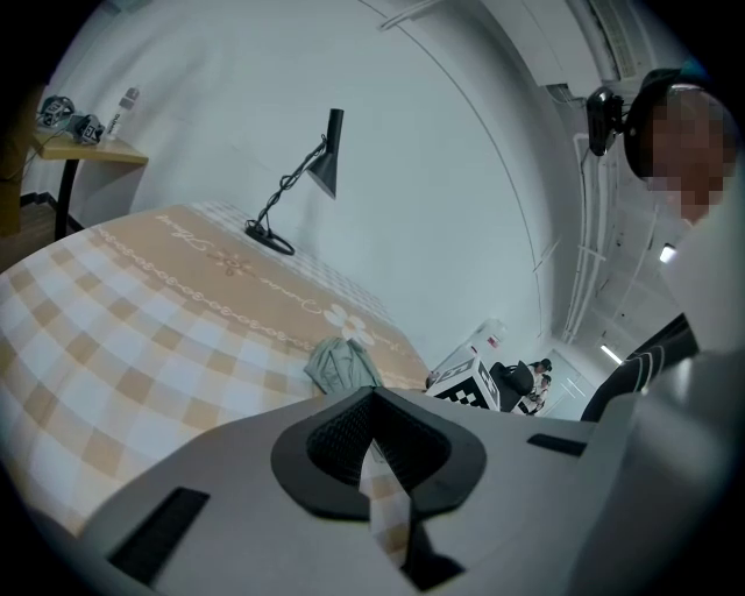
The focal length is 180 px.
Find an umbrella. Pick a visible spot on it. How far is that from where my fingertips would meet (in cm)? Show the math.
Where the fingertips would meet: pixel (383, 378), depth ≈ 11.0 cm
Umbrella: pixel (341, 363), depth ≈ 25.4 cm
Ahead = object depth − fingertip depth = 25.4 − 11.0 = 14.4 cm
Right of the fingertips ≈ -5.2 cm
Down from the fingertips ≈ 4.7 cm
Distance = √(ahead² + right² + down²) = √(14.4² + (-5.2)² + 4.7²) = 16.0 cm
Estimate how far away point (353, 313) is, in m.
0.597
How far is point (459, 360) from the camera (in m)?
1.625
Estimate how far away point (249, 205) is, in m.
0.683
